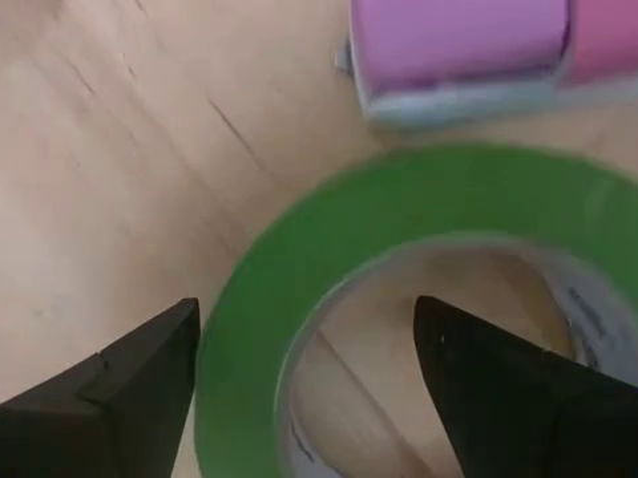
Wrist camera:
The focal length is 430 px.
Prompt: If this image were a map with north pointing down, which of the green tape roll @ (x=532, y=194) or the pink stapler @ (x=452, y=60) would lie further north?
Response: the green tape roll

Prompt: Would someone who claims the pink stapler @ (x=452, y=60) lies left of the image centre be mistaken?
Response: yes

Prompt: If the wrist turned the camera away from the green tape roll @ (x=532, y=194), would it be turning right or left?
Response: left

